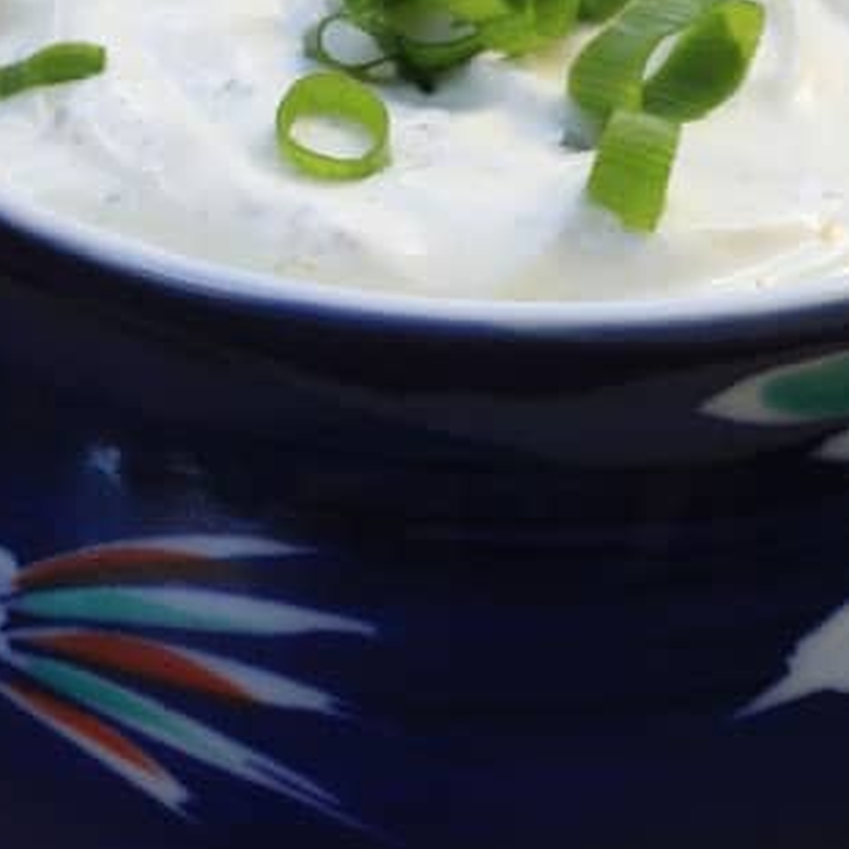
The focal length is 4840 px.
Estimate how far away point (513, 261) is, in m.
0.324
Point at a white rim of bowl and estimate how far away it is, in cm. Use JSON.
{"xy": [557, 316], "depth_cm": 30.4}
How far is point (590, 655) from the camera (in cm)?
31.2
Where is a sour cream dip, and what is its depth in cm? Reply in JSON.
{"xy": [499, 149], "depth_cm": 33.7}
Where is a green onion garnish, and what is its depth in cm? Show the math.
Location: (683, 64)
Edges: (568, 91), (765, 20)
Size in pixels = sqrt((765 - 568)**2 + (91 - 20)**2) = 209 px
Physical size ~ 1.5 cm
Distance = focal length * physical size / size in pixels = 4840 * 1.5 / 209 = 34.7 cm
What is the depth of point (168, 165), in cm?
33.4
